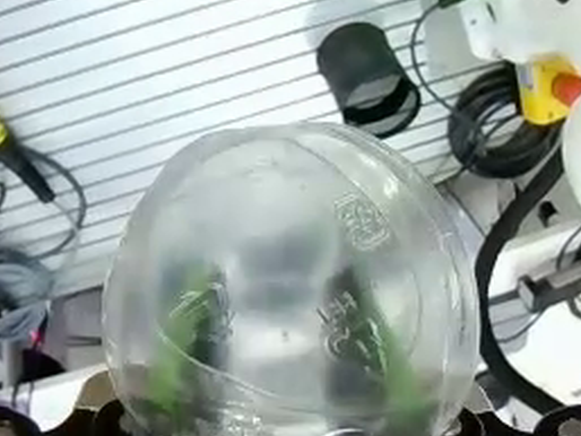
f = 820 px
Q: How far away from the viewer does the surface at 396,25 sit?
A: 85 centimeters
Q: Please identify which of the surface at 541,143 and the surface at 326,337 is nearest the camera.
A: the surface at 326,337
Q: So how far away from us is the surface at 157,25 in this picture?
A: 78 centimeters
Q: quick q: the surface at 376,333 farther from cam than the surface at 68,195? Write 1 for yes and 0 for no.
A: 0
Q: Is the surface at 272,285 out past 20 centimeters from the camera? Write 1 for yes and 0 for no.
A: 0
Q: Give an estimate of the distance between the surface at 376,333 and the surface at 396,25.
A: 78 centimeters
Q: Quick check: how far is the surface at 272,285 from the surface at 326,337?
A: 1 centimeter
